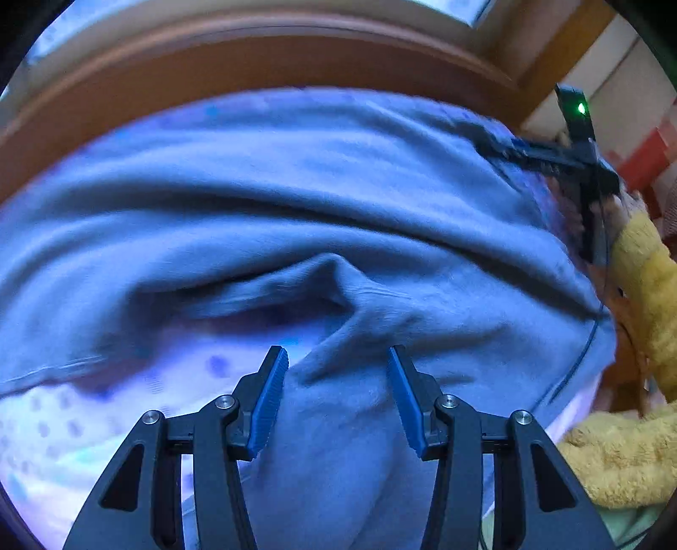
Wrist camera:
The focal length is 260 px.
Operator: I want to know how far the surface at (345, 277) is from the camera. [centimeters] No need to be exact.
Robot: 12 centimeters.
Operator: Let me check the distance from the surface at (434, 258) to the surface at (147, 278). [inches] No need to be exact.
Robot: I'd say 6 inches.
